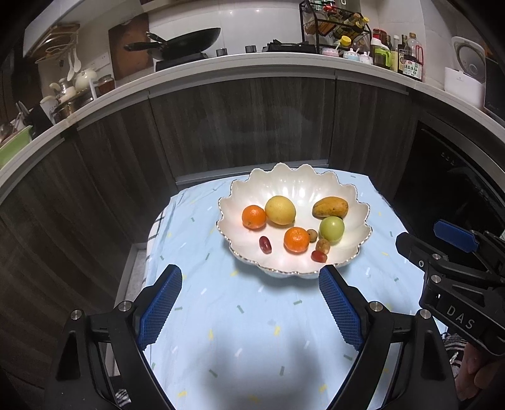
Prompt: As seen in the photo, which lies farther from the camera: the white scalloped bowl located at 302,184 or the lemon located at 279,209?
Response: white scalloped bowl

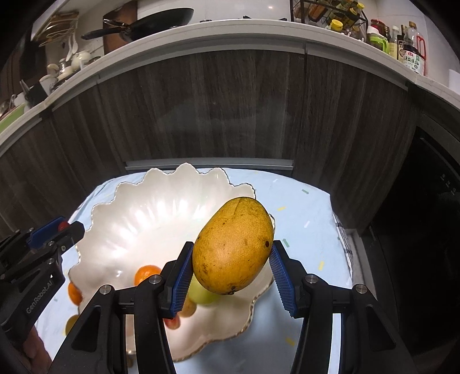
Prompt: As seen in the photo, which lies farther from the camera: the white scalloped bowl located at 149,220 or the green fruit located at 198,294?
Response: white scalloped bowl

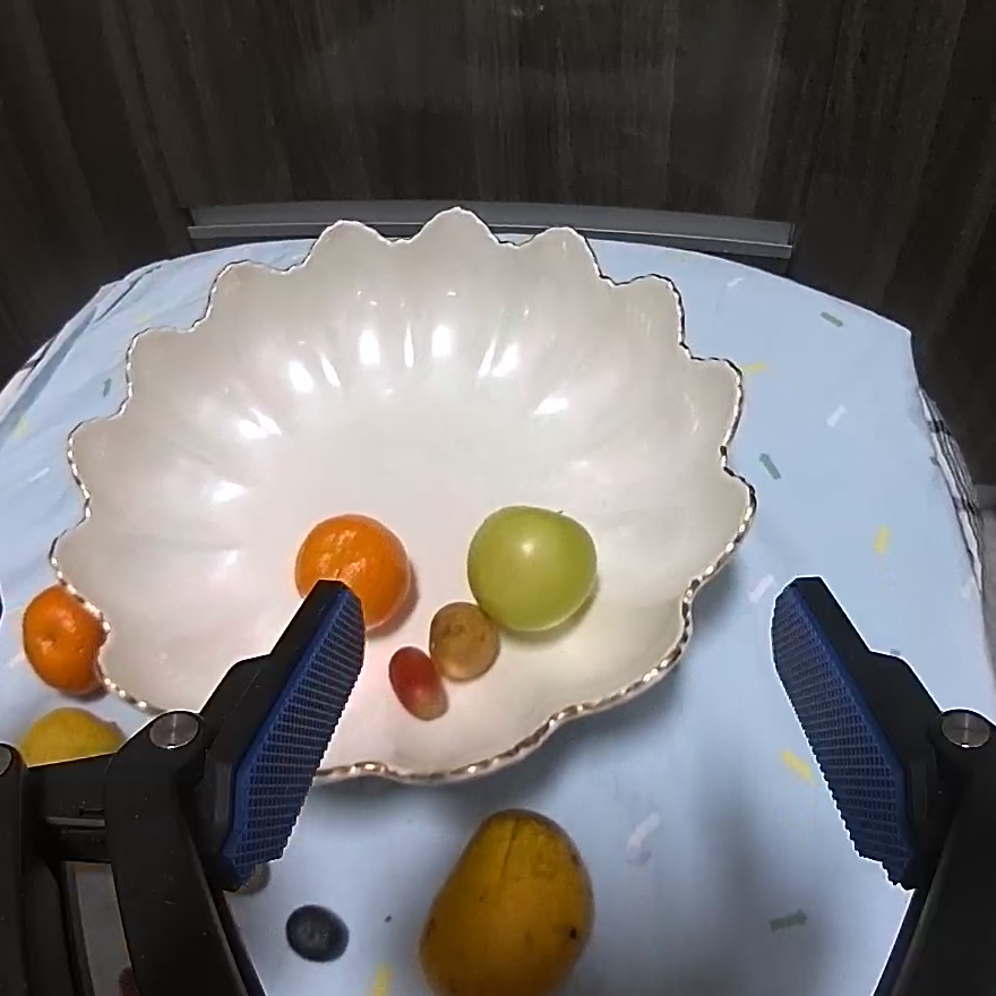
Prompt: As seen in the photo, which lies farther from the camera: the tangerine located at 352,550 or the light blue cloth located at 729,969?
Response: tangerine

